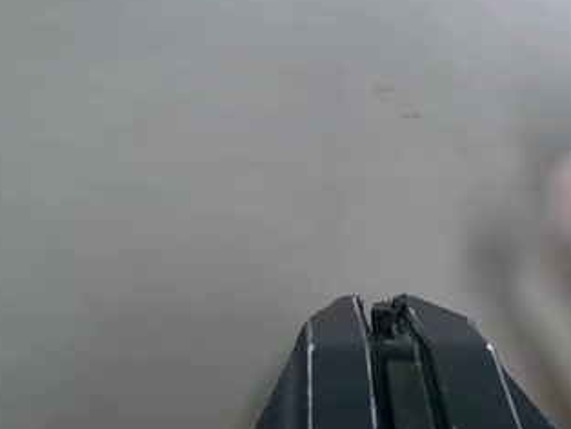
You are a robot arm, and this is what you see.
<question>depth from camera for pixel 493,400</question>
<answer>6.7 cm</answer>
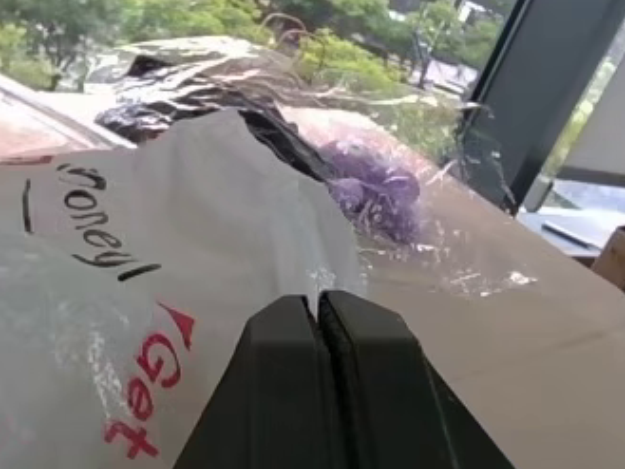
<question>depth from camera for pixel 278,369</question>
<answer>7.2 cm</answer>
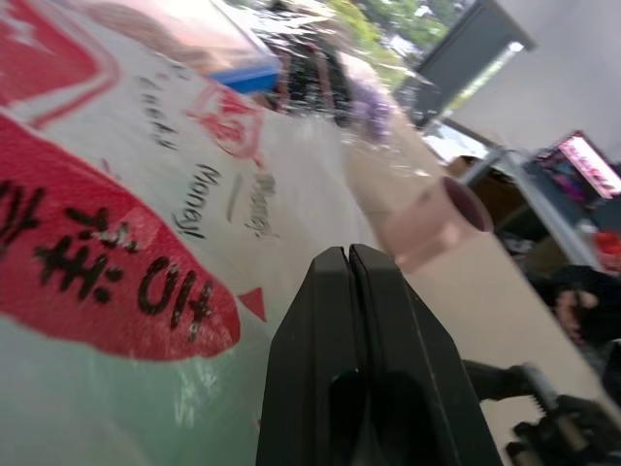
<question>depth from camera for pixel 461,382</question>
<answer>6.1 cm</answer>
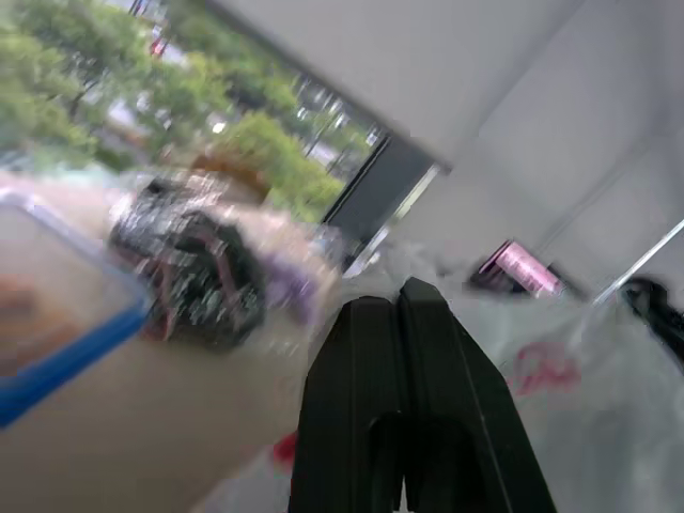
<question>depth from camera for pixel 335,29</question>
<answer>79.7 cm</answer>
